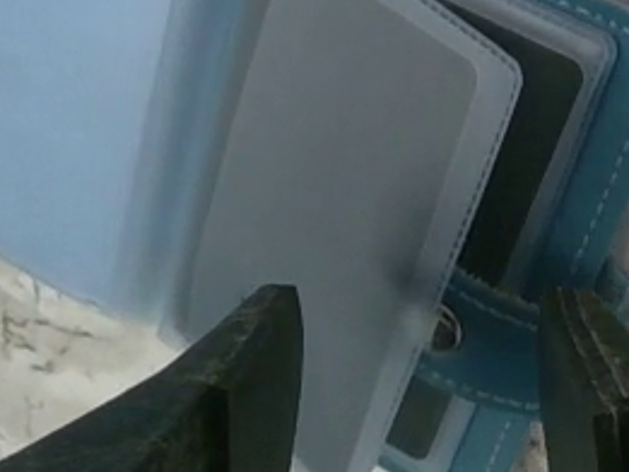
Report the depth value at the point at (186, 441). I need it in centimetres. 9.2
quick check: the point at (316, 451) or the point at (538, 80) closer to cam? point at (538, 80)
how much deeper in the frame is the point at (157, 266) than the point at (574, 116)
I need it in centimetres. 5.5
